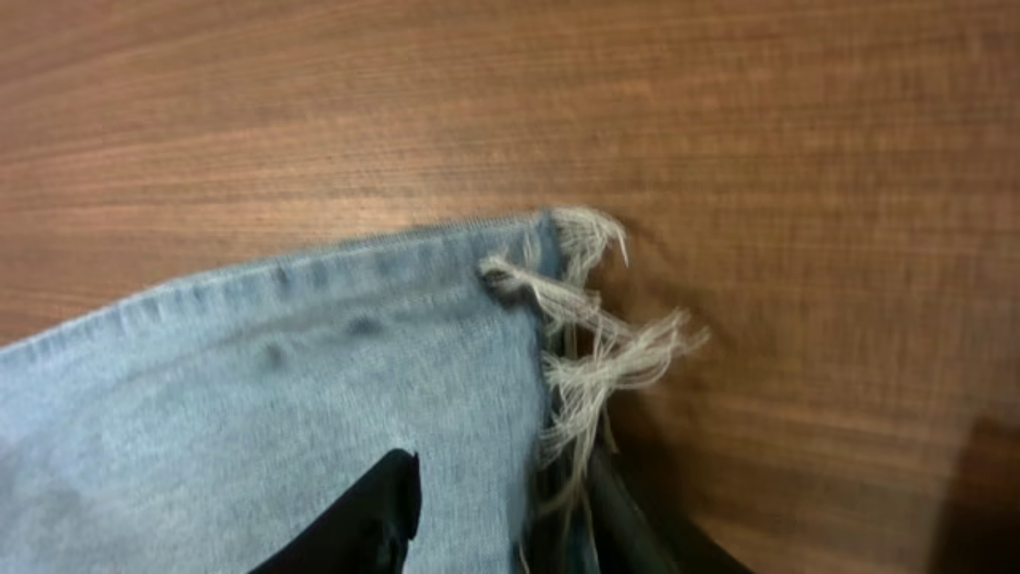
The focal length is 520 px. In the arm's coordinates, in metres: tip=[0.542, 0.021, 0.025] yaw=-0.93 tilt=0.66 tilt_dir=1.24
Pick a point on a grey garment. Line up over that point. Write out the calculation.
Grey garment: pixel (203, 405)
Where the gripper would land: (556, 445)
Error right in the picture: about -0.129 m
Error up in the picture: about 0.001 m
Picture right, in the arm's axes = (cos(yaw), sin(yaw)) = (cos(-0.93), sin(-0.93)) = (0.598, -0.802)
Picture up, in the arm's axes = (-sin(yaw), cos(yaw)) = (0.802, 0.598)
Move = error right * picture right + error up * picture up = -0.129 * (0.598, -0.802) + 0.001 * (0.802, 0.598) = (-0.076, 0.104) m
New position = tip + move = (0.542, 0.021) + (-0.076, 0.104) = (0.466, 0.125) m
Distance to move = sqrt((-0.076)^2 + 0.104^2) = 0.129 m
Lined up before the move (within 0.02 m)? 0.129 >= 0.02, so no
